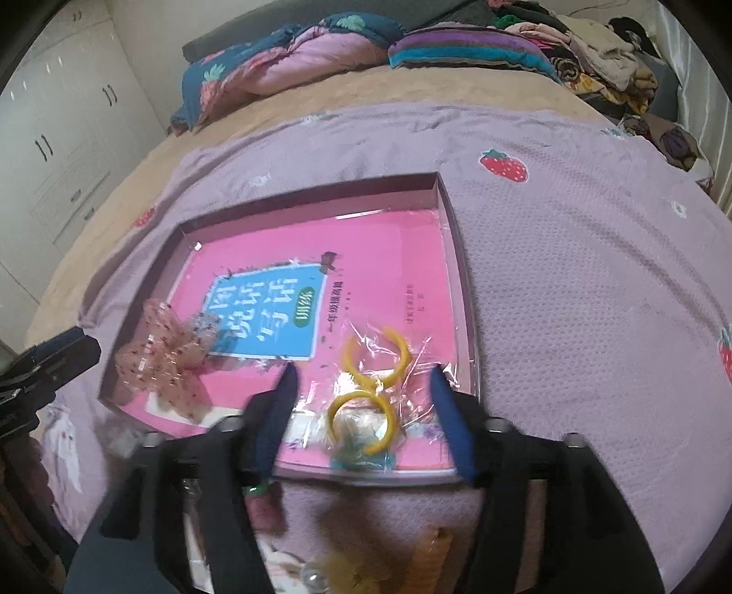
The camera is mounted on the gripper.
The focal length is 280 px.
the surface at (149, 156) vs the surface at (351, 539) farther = The surface at (149, 156)
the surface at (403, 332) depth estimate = 181 mm
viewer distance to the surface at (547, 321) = 158 mm
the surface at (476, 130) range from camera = 323 mm
